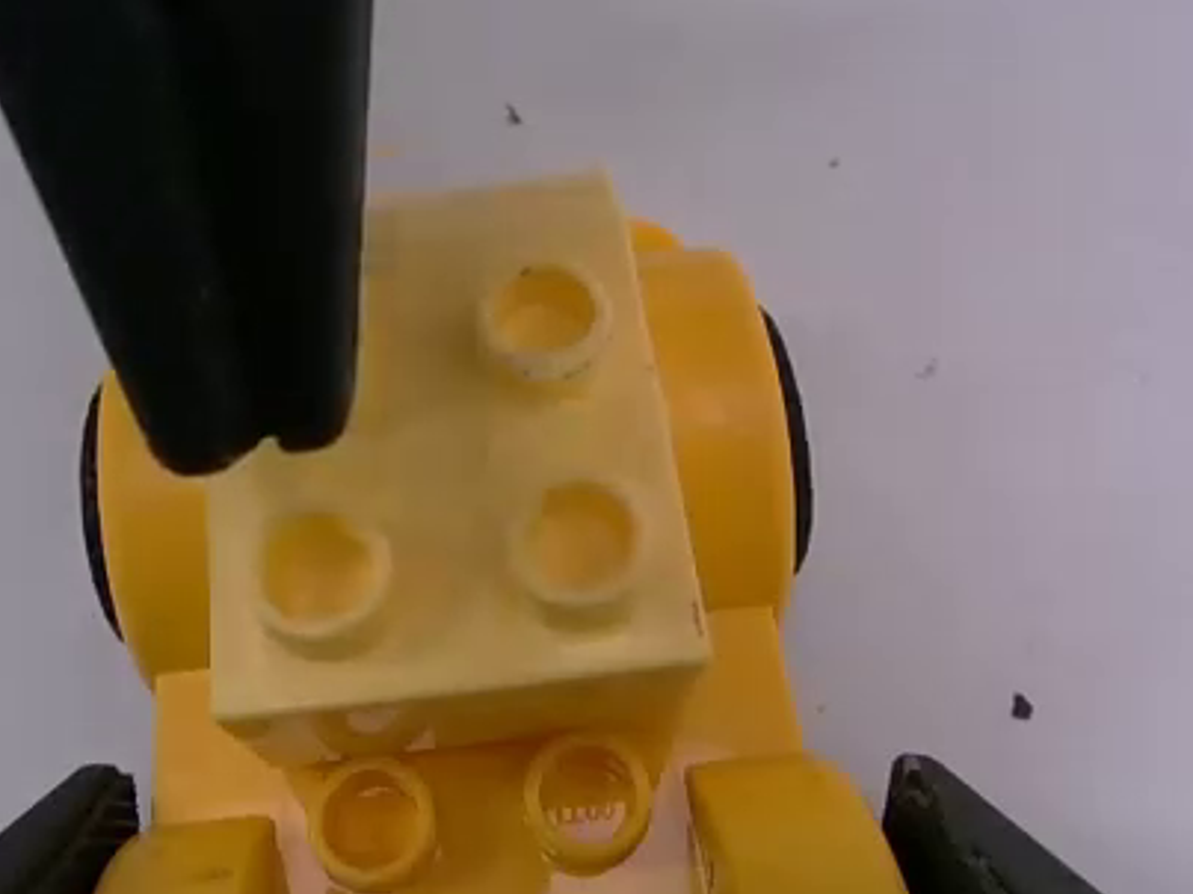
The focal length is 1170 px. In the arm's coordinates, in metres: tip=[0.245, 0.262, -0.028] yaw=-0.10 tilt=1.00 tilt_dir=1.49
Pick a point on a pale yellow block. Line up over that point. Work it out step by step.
Pale yellow block: at (436, 531)
Where the gripper would land: (506, 833)
Offset right in the picture ~ -0.003 m
Offset up in the picture ~ 0.014 m
Picture right, in the arm's axes = (cos(yaw), sin(yaw)) = (cos(-0.10), sin(-0.10)) = (0.995, -0.100)
Picture up, in the arm's axes = (-sin(yaw), cos(yaw)) = (0.100, 0.995)
Move = offset right * picture right + offset up * picture up = -0.003 * (0.995, -0.100) + 0.014 * (0.100, 0.995) = (-0.002, 0.014) m
Goal = tip + move = (0.245, 0.262) + (-0.002, 0.014) = (0.243, 0.276) m
Length of the move = sqrt((-0.002)**2 + 0.014**2) = 0.014 m
Already lined up (within 0.02 m)? 0.014 < 0.02, so yes
